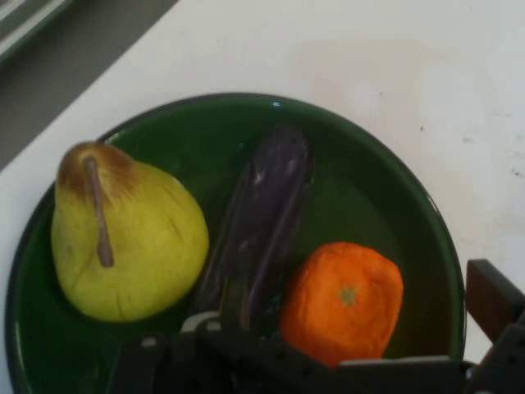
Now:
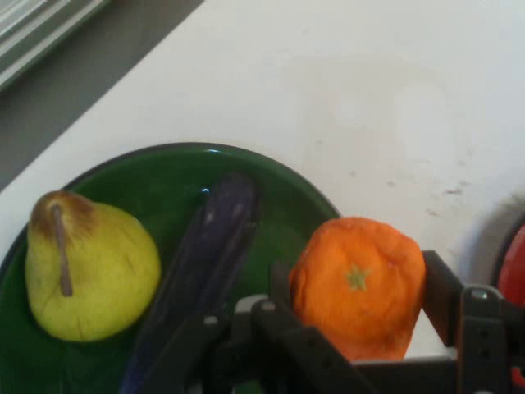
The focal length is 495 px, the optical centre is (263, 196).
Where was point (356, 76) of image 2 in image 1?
[414, 16]
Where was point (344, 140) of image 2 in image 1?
[405, 88]
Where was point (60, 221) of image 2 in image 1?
[95, 176]
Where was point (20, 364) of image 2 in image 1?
[49, 348]
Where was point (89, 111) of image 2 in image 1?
[112, 60]
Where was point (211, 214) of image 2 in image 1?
[261, 172]
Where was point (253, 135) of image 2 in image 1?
[300, 85]
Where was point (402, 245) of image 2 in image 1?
moved
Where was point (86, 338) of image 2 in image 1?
[127, 318]
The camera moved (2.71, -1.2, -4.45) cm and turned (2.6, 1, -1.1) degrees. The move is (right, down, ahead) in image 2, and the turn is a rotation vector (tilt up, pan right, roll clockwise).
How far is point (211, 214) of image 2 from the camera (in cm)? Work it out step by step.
Match in image 1: (261, 172)
Lens distortion: small
Corrected for the turn = (261, 172) rotated by (-2.6, -1, 1.1) degrees = (253, 194)
Disparity in x = 253 - 211 = 42 px
Pixels from centre = 253 - 263 = -10 px
Depth = (focal length · move right - pixels from centre · move ahead) / disparity = (495 · 2.71 - (-10) · (-4.45)) / 42 = (1341.45 - 44.5) / 42 = 1296.95 / 42 = 30.9 cm
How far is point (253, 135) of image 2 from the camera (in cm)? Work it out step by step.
Match in image 1: (300, 85)
Lens distortion: small
Corrected for the turn = (300, 85) rotated by (-2.6, -1, 1.1) degrees = (293, 109)
Disparity in x = 293 - 253 = 40 px
Pixels from centre = 293 - 263 = 30 px
Depth = (focal length · move right - pixels from centre · move ahead) / disparity = (495 · 2.71 - 30 · (-4.45)) / 40 = (1341.45 - (-133.5)) / 40 = 1474.95 / 40 = 36.9 cm
